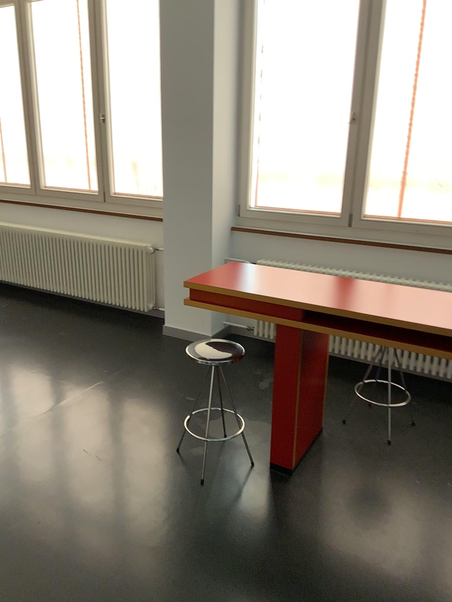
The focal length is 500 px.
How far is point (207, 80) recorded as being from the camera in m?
3.37

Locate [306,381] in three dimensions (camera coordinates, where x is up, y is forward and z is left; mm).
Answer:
(-421, 2438, -393)

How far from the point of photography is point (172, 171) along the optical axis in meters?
3.72

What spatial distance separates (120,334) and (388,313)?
2.62 meters

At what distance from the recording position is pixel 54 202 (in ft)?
16.0

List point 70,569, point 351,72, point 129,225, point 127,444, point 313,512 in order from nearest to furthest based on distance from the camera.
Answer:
1. point 70,569
2. point 313,512
3. point 127,444
4. point 351,72
5. point 129,225

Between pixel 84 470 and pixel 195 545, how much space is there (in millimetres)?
732

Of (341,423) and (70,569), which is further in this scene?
(341,423)

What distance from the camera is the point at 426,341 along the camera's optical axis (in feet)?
6.43

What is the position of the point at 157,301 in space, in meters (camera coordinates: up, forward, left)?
(-0.06, 4.29, 0.58)

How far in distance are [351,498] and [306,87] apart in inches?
107

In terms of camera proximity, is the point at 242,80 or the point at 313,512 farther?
the point at 242,80

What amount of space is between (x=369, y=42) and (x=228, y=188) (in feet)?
4.45

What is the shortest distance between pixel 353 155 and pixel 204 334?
1.71 metres

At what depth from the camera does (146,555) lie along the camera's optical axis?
195cm

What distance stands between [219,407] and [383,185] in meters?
1.87

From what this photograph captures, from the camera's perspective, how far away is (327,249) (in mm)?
3617

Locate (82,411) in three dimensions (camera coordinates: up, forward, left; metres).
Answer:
(-0.69, 2.95, 0.84)

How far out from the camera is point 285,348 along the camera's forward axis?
7.97 feet

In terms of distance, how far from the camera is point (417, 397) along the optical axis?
10.7ft

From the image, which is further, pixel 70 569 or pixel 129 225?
pixel 129 225

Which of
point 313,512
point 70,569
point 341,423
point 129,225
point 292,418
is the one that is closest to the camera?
point 70,569

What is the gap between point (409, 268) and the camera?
10.9ft
